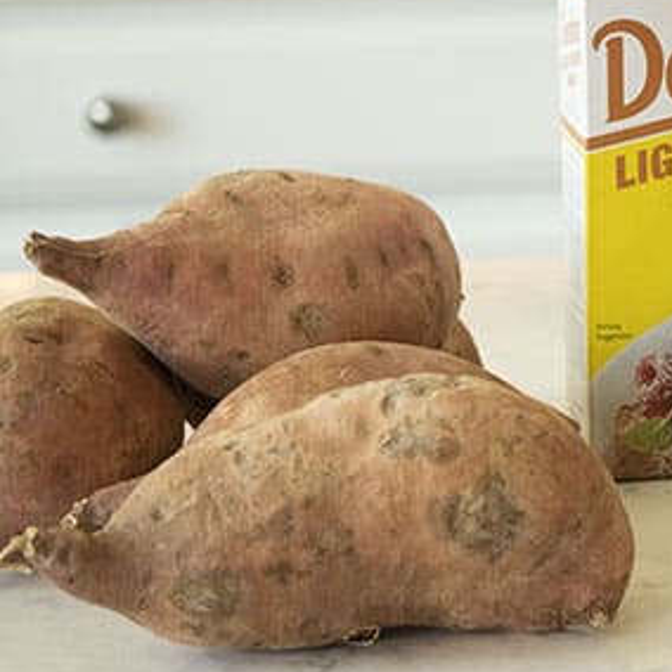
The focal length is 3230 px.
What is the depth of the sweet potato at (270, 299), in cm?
89.8
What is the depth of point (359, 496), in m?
0.811
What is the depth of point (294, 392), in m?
0.854
